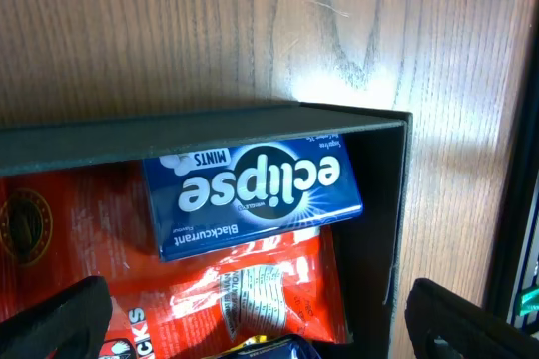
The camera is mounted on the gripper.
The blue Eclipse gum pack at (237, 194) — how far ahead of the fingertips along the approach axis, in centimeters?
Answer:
Roughly 2.9 centimeters ahead of the tips.
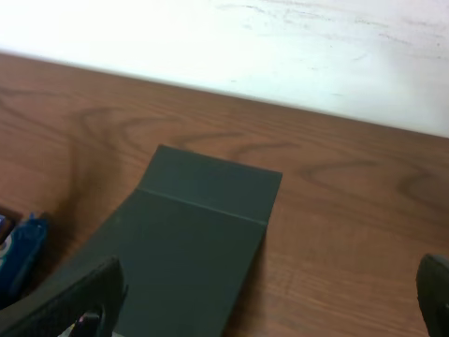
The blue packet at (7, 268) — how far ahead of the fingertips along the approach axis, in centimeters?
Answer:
Roughly 21.0 centimeters ahead of the tips.
